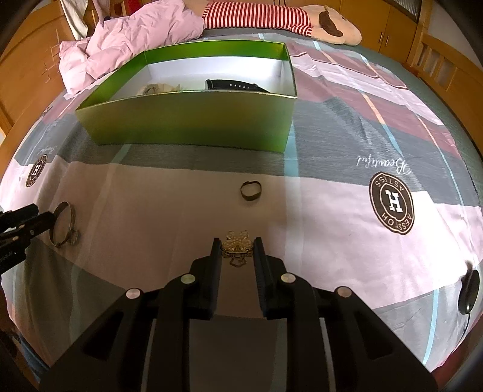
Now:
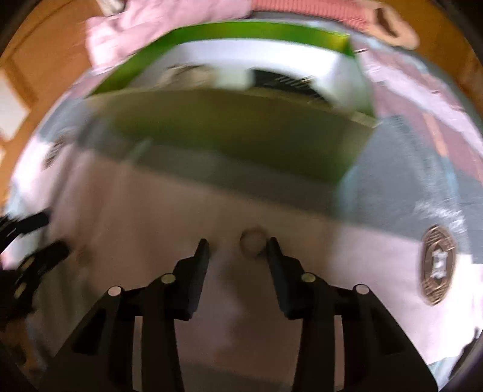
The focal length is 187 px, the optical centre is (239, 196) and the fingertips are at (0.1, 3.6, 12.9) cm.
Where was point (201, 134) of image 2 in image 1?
[174, 129]
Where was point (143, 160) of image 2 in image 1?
[126, 161]
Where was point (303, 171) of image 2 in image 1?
[254, 147]
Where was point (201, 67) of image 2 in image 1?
[166, 83]
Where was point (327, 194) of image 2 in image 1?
[275, 161]
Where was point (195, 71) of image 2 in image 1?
[162, 87]
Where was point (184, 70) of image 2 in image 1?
[153, 86]
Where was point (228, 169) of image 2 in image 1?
[197, 154]
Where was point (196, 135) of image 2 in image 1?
[169, 132]
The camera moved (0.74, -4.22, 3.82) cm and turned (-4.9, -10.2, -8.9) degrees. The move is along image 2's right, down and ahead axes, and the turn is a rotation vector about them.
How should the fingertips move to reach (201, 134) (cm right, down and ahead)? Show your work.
In image 1: (174, 129)
Lens distortion: too large to triangulate
Depth ~ 14.1 cm
Right of the camera ~ -3.0 cm
Down from the camera ~ -5.0 cm
From the fingertips = (right, down, depth) - fingertips = (-3.0, -5.0, 14.1) - (0.1, 3.6, 12.9) = (-3.1, -8.6, 1.2) cm
Would closing now pinch that exact spot? no
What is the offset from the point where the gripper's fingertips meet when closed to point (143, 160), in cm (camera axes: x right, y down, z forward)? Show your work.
In image 1: (126, 161)
Lens distortion: too large to triangulate
Depth ~ 17.2 cm
Right of the camera ~ -9.9 cm
Down from the camera ~ -3.7 cm
From the fingertips = (right, down, depth) - fingertips = (-9.9, -3.7, 17.2) - (0.1, 3.6, 12.9) = (-10.0, -7.3, 4.3) cm
Would closing now pinch that exact spot? no
